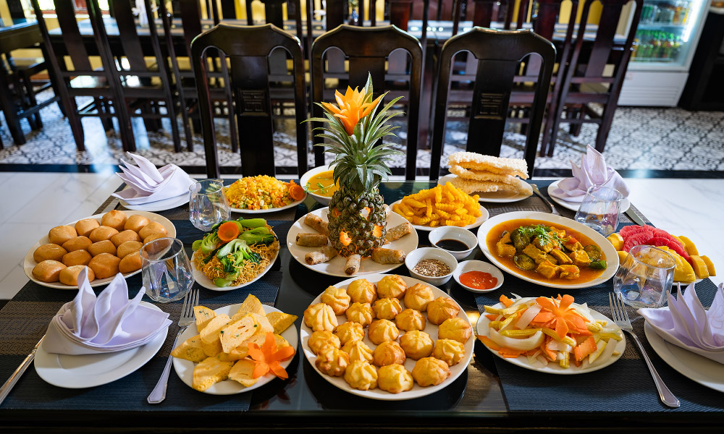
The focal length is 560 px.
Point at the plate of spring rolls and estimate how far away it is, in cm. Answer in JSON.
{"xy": [339, 265], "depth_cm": 106.7}
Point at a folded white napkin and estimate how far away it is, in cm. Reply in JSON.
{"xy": [103, 320], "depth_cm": 86.9}
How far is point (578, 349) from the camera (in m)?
0.86
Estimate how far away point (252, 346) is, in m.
0.83
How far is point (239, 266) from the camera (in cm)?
101.5
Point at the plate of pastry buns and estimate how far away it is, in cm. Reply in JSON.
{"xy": [386, 338], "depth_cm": 87.1}
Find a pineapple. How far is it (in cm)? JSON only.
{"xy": [358, 169], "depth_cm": 99.0}
